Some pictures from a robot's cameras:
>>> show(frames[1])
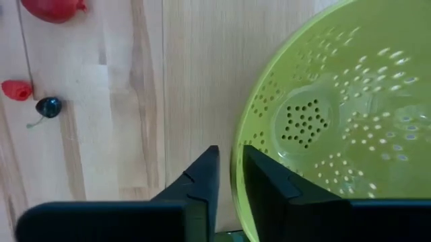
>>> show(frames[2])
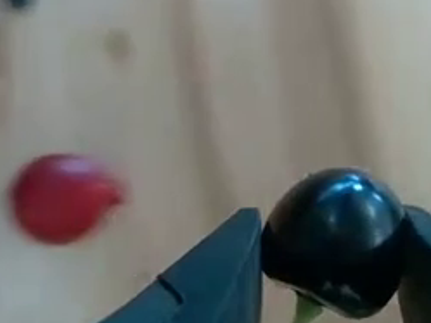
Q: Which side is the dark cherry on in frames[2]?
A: Right.
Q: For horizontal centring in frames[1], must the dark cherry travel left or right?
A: Right.
